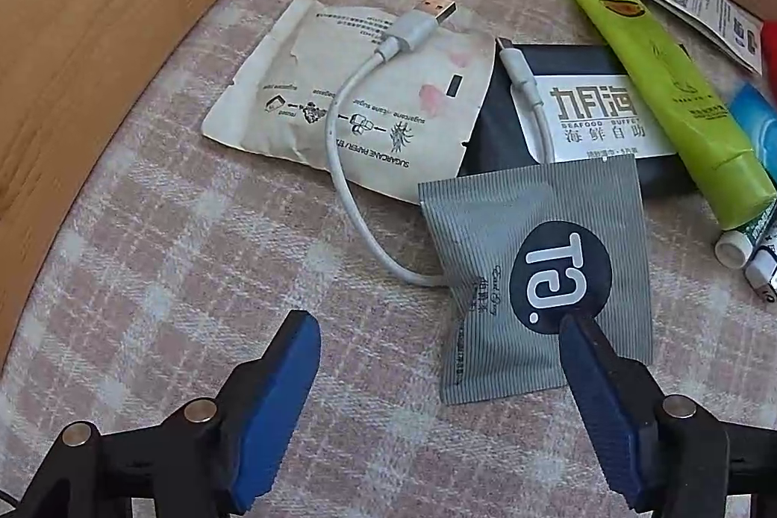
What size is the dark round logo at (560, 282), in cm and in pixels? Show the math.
Real span ~ 3.7 cm
Edge pixels: (552, 335), (570, 223)
Span in pixels = sqrt((570 - 552)**2 + (335 - 223)**2) = 113 px
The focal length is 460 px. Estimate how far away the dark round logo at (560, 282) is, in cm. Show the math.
Distance from the camera = focal length * real span / span in pixels = 460 * 3.7 / 113 = 15.1 cm
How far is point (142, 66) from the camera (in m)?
0.150
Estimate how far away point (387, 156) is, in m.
0.143
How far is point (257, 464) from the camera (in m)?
0.069
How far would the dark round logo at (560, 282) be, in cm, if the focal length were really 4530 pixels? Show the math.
Distance from the camera = focal length * real span / span in pixels = 4530 * 3.7 / 113 = 148.3 cm
